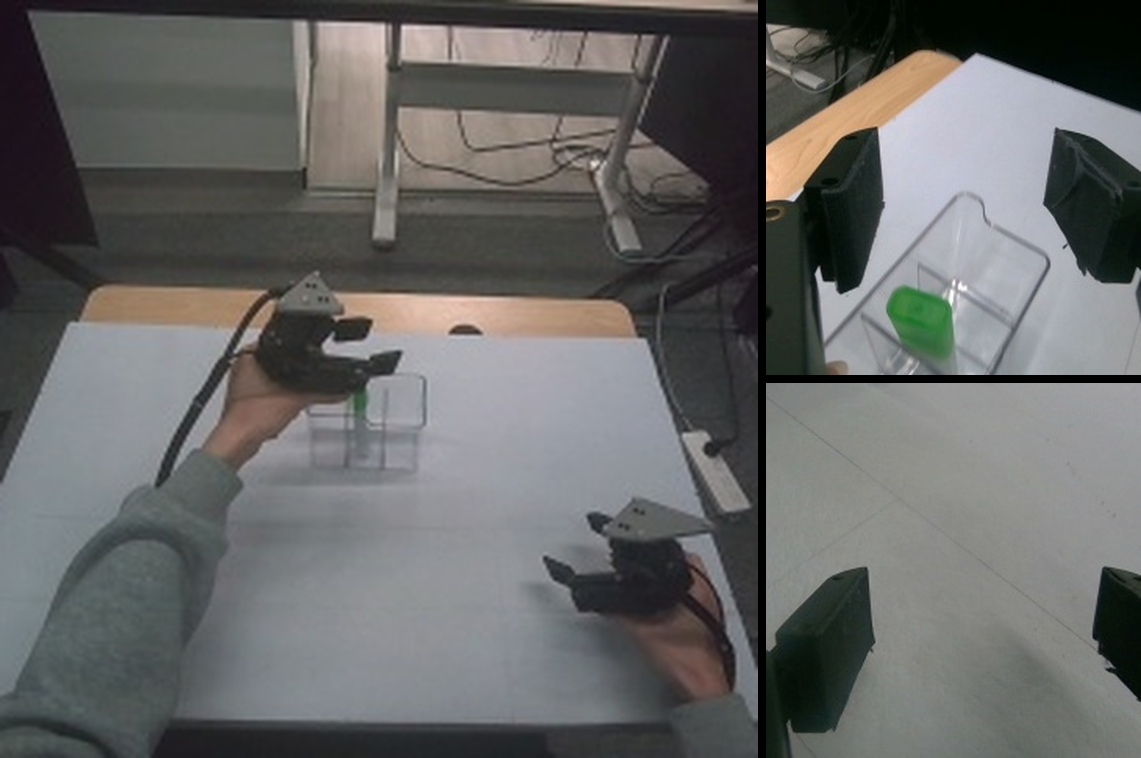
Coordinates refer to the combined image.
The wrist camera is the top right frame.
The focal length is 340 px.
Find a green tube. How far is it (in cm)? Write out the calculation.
Pixel: (923, 319)
Endpoints: (886, 307), (953, 334)
Size in the image = sqrt((953 - 886)^2 + (334 - 307)^2) = 72 px
Real size ≈ 3.0 cm
Distance = focal length * real size / size in the image = 340 * 3.0 / 72 = 14.2 cm
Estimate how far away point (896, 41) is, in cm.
144.8
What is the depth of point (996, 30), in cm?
117.6
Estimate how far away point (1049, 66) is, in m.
1.117
